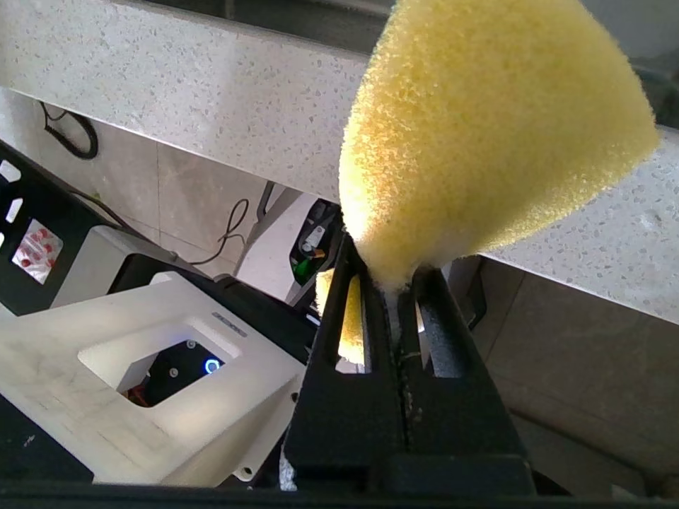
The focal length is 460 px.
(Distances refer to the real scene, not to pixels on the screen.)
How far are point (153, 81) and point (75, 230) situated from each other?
21.3cm

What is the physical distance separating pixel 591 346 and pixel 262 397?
1.08 meters

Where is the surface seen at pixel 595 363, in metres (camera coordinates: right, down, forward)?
(0.662, 0.283, 1.178)

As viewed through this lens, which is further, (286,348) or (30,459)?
(286,348)

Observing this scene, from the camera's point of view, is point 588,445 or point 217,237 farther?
point 217,237

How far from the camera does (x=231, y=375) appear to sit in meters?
0.36

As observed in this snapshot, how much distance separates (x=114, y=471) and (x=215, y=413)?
9.3 centimetres

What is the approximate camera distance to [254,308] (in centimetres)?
51.3

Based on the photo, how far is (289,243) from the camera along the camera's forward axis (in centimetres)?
115.0

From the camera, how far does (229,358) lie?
1.374 ft

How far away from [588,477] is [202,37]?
4.497ft

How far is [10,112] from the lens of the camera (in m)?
1.70

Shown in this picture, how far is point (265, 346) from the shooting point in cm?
44.3

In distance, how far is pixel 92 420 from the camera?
9.47 inches

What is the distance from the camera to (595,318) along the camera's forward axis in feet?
3.75

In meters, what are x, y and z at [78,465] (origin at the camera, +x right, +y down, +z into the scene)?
(-0.125, 0.101, 0.215)

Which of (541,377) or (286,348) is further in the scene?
(541,377)
